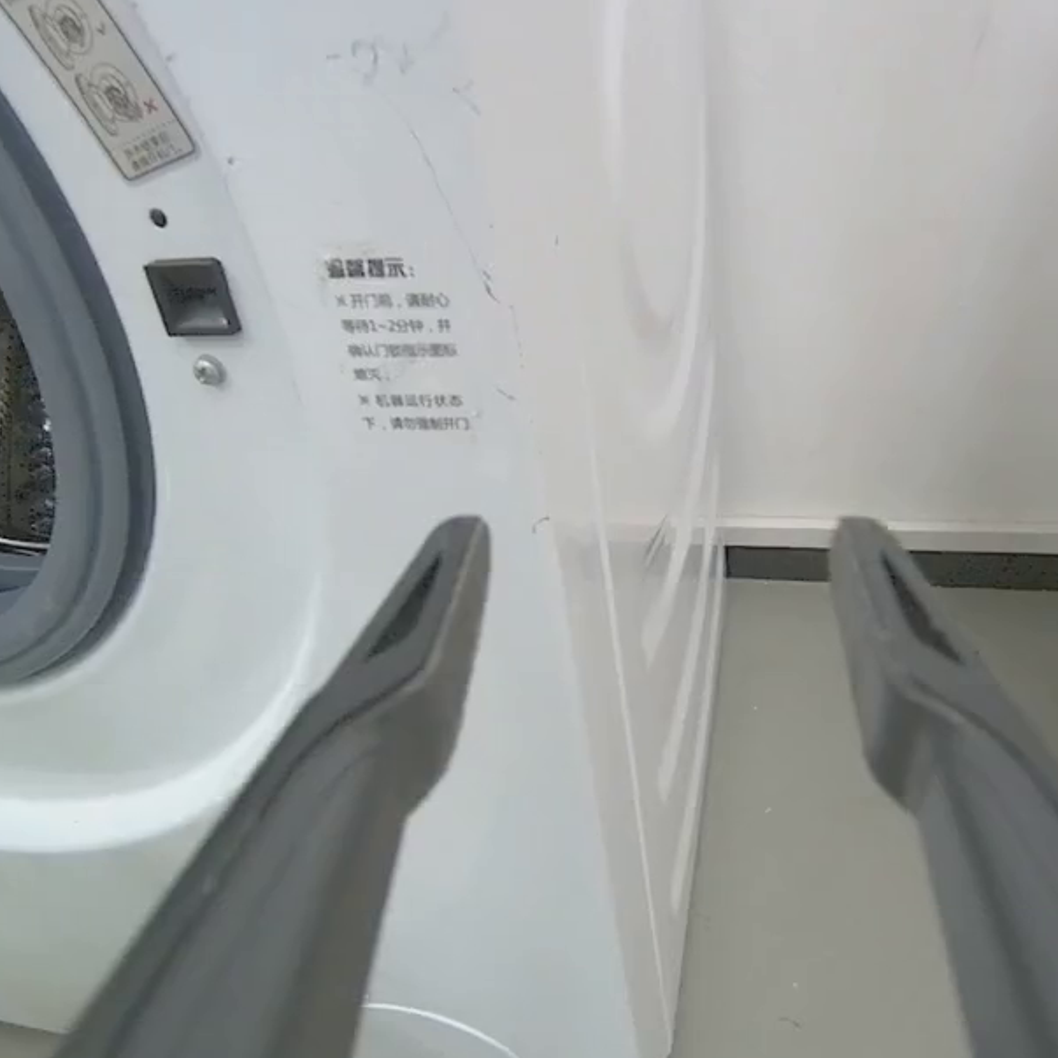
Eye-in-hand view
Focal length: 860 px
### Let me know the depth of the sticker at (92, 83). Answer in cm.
That's 21.4 cm.

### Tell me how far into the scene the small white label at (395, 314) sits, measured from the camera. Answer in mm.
About 213 mm.

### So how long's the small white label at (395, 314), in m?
I make the small white label at (395, 314) about 0.048 m.

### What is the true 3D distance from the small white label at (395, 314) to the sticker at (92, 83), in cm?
Somewhere around 9.9 cm.

